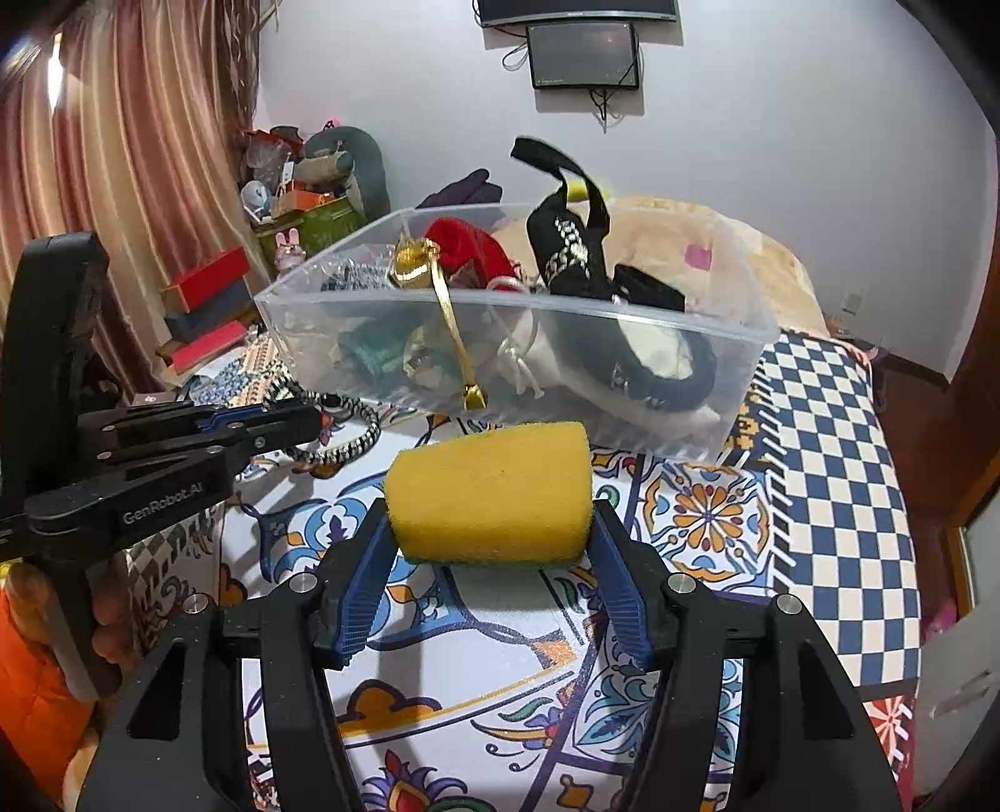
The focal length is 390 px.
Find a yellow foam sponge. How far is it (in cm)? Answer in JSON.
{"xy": [477, 497], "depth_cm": 10.5}
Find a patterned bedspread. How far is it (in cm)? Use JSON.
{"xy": [494, 689], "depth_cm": 10.4}
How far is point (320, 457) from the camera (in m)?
0.20
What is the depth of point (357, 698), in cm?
10.4
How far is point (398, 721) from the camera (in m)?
0.10
